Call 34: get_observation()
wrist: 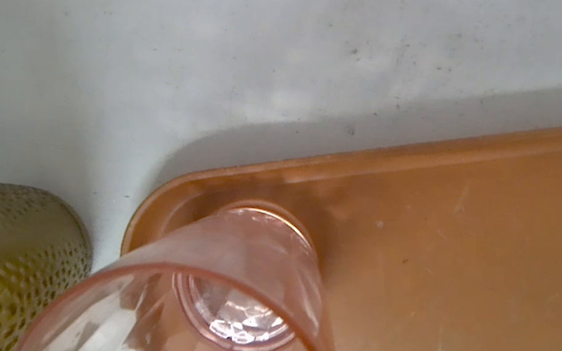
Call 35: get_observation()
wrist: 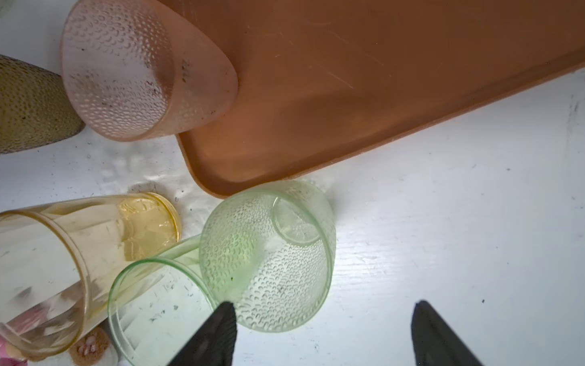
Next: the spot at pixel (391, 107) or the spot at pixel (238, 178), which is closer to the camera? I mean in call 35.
the spot at pixel (391, 107)
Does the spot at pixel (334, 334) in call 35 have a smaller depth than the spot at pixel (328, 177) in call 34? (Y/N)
N
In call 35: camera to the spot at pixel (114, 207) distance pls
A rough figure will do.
roughly 21cm
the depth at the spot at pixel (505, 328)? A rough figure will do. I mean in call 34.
roughly 16cm
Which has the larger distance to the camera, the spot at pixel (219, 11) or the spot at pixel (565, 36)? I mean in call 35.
the spot at pixel (219, 11)
